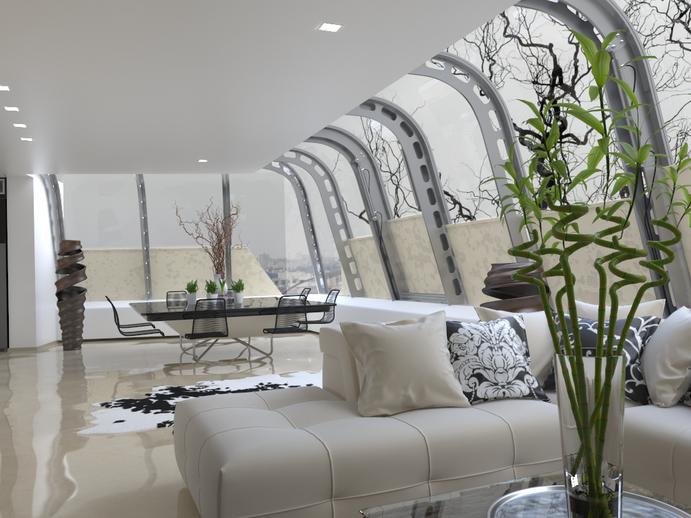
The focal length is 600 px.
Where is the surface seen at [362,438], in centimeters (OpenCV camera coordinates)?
(7, 78, 259)

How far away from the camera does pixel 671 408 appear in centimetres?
289

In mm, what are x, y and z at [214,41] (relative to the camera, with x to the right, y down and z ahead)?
(-955, -1592, 4377)

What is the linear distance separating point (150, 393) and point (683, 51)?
18.0 feet

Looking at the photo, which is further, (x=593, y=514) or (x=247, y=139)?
(x=247, y=139)

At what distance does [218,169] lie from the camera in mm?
9780

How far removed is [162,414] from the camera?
201 inches

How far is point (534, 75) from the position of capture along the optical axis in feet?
17.8

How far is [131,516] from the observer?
2.99 m

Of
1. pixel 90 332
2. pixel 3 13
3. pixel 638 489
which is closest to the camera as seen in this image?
pixel 638 489

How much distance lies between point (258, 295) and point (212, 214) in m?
1.87

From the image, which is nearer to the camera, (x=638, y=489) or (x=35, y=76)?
(x=638, y=489)

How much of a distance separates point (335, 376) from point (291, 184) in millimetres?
7982

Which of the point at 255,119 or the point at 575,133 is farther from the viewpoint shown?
the point at 255,119

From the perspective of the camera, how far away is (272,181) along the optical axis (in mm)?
11477

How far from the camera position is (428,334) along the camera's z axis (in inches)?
125

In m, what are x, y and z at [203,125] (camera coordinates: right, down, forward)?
(-1.63, -1.53, 6.86)

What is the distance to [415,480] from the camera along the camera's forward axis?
2592 millimetres

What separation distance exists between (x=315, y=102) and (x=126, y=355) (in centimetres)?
520

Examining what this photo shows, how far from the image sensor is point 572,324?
1718 millimetres

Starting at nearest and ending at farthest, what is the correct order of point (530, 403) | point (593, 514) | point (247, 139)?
point (593, 514)
point (530, 403)
point (247, 139)

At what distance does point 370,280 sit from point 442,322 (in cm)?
674

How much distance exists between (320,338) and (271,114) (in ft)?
11.2
